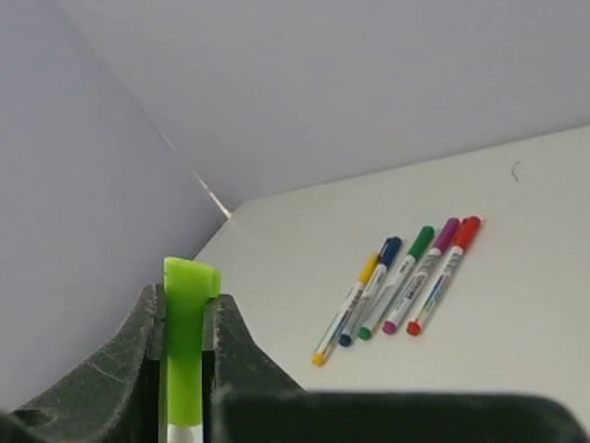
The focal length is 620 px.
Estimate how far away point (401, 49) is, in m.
0.65
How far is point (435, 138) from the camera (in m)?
0.70
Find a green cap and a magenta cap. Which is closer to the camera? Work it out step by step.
Green cap: pixel (193, 282), depth ≈ 14.4 cm
Magenta cap: pixel (449, 227), depth ≈ 57.8 cm
Comparison: 14.4 < 57.8
Answer: green cap
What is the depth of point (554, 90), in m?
0.58
